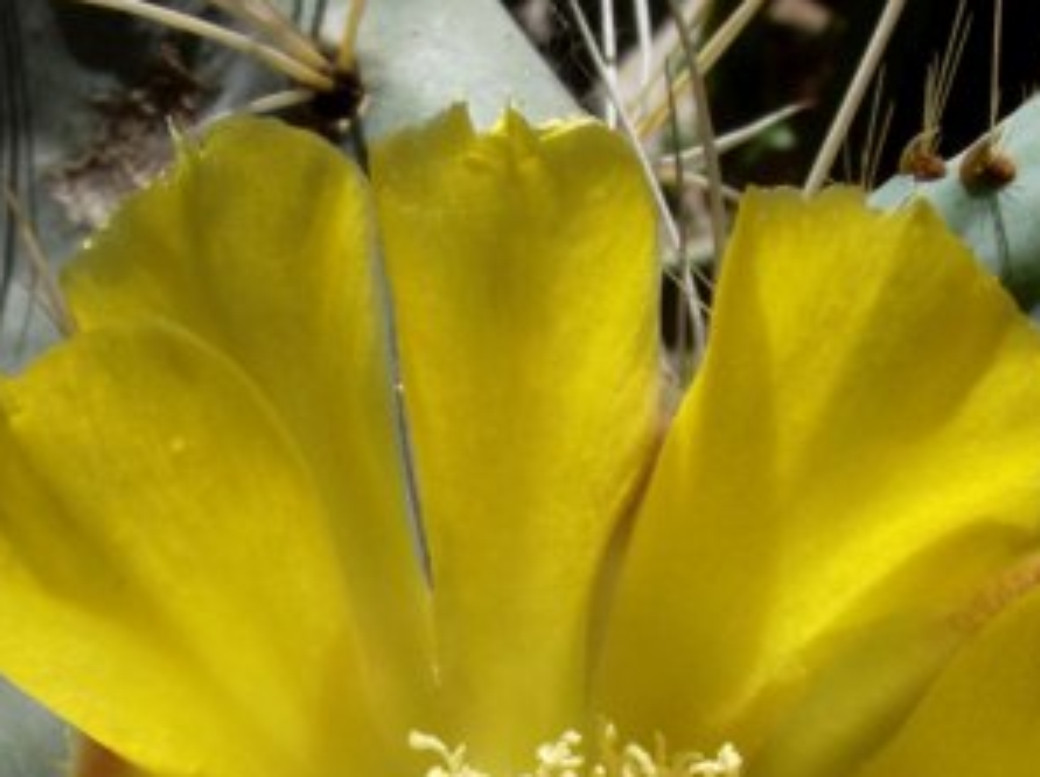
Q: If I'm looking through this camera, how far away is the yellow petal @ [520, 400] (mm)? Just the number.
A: 221
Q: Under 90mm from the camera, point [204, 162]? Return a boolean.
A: false
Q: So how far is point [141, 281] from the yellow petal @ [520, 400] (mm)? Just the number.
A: 23
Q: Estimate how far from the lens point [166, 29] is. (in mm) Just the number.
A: 251
